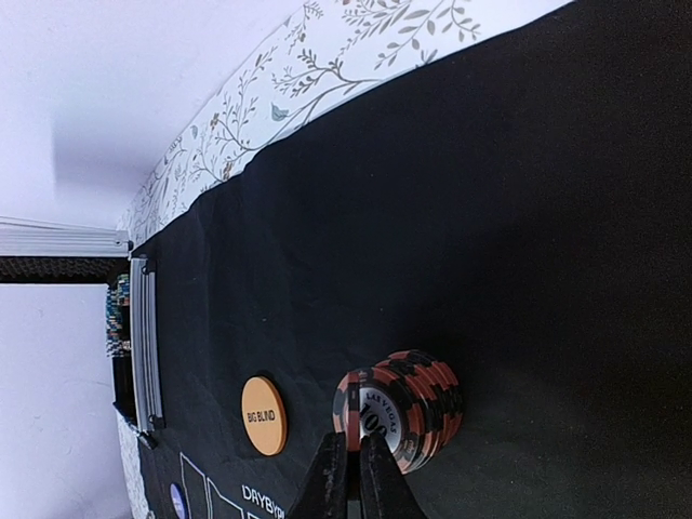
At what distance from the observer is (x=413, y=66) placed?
0.480ft

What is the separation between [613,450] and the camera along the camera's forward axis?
0.077 meters

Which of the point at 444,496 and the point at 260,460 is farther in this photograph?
the point at 260,460

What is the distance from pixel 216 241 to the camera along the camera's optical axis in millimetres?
258

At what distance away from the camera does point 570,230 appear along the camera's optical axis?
0.096 m

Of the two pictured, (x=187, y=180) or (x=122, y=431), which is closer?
(x=187, y=180)

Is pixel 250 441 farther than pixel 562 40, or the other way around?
pixel 250 441

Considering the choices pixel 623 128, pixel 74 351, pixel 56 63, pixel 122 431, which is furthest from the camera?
pixel 74 351

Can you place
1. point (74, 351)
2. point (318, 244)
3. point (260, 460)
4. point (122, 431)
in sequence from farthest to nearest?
1. point (74, 351)
2. point (122, 431)
3. point (260, 460)
4. point (318, 244)

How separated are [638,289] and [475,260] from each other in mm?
55

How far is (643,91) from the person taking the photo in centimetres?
7.7

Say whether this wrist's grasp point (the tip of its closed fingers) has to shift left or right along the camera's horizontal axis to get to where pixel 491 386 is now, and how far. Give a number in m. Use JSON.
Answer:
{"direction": "right", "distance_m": 0.046}

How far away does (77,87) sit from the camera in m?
0.269

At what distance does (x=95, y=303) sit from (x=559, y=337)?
3.064ft

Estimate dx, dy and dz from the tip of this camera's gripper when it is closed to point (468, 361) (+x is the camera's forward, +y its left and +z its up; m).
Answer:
(0.024, -0.040, 0.017)

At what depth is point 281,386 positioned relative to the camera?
0.633 ft

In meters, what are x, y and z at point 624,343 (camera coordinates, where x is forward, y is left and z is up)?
(0.081, -0.077, -0.024)

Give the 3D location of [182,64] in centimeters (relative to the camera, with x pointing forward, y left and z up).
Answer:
(27.5, 14.8, 17.2)

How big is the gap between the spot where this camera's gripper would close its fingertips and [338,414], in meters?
0.020

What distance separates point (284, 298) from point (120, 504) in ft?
3.079

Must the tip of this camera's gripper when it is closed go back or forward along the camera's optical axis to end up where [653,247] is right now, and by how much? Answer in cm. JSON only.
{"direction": "back", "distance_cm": 1.7}

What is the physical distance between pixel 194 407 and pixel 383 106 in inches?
11.25

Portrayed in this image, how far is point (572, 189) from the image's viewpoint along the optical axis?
95mm

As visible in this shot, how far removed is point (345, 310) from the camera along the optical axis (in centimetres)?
16.2

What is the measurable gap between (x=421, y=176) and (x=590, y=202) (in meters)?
0.065

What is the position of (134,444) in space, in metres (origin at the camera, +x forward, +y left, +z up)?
(0.515, 0.374, -0.329)
